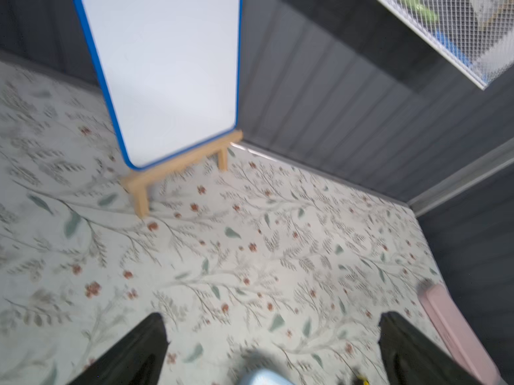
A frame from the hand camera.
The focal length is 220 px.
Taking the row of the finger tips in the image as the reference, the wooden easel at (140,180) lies above it.
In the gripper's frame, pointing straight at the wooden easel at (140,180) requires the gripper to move down.
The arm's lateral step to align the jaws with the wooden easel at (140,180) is 0.176 metres to the left.
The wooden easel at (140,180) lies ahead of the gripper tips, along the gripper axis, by 0.216 metres.
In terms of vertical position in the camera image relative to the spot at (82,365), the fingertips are further up.
